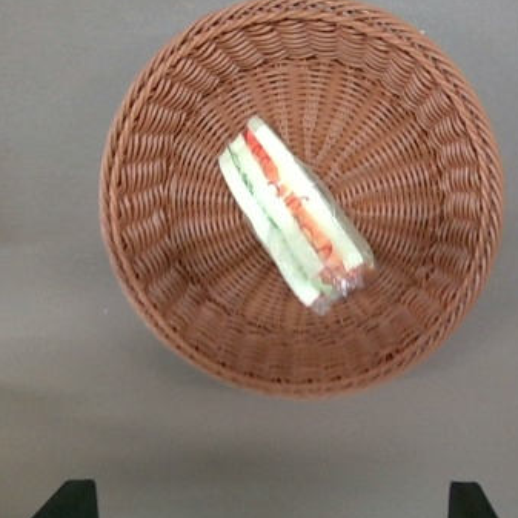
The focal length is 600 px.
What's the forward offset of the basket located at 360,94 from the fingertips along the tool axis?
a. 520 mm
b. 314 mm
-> b. 314 mm
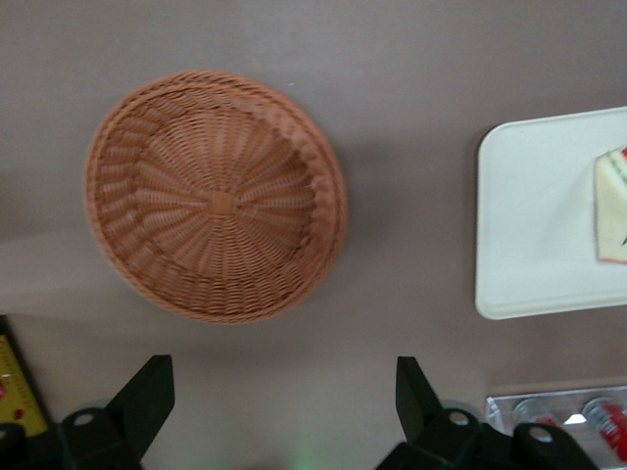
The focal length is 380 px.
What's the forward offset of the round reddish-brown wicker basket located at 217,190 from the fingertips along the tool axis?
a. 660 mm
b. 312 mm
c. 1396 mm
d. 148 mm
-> b. 312 mm
